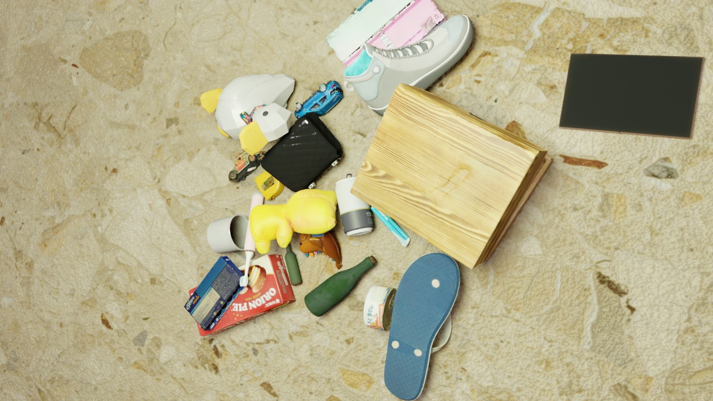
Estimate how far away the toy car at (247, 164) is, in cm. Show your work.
Edges: (229, 181), (265, 152)
Actual size ≈ 10.6 cm
Size in pixels = √((265 - 229)² + (181 - 152)²) = 46 px
Focal length ≈ 510 px
Distance = focal length × actual size / size in pixels = 510 × 10.6 / 46 = 117.5 cm
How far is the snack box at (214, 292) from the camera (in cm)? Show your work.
Edges: (235, 265), (195, 319)
Actual size ≈ 15.0 cm
Size in pixels = √((235 - 195)² + (319 - 265)²) = 67 px
Distance = focal length × actual size / size in pixels = 510 × 15.0 / 67 = 114.2 cm
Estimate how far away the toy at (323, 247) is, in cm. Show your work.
Edges: (299, 249), (340, 249)
Actual size ≈ 8.8 cm
Size in pixels = 340 - 299 = 41 px
Distance = focal length × actual size / size in pixels = 510 × 8.8 / 41 = 109.5 cm
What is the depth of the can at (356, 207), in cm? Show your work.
Edges: (346, 175), (361, 235)
Actual size ≈ 12.9 cm
Size in pixels = √((361 - 346)² + (235 - 175)²) = 62 px
Distance = focal length × actual size / size in pixels = 510 × 12.9 / 62 = 106.1 cm
